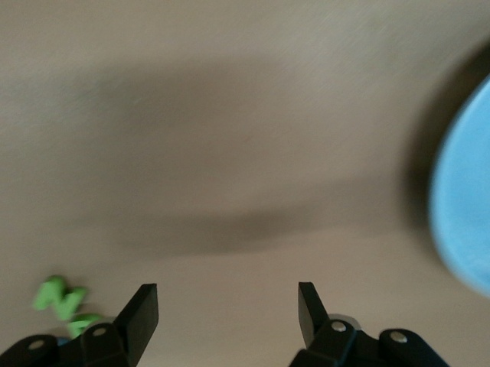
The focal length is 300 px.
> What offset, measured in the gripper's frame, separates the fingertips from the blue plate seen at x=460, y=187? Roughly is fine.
15 cm right, 5 cm up, 3 cm forward.
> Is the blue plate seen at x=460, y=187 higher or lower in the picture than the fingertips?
Higher.
